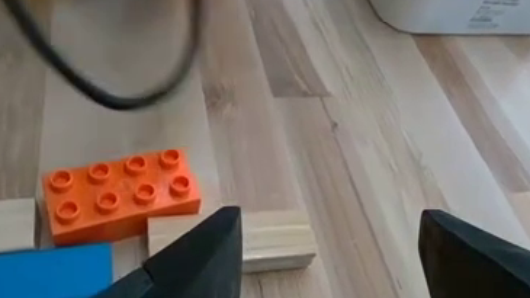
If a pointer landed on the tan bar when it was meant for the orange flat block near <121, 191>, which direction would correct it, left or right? Left
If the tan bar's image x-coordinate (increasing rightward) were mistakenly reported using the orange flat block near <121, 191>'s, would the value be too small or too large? Too small
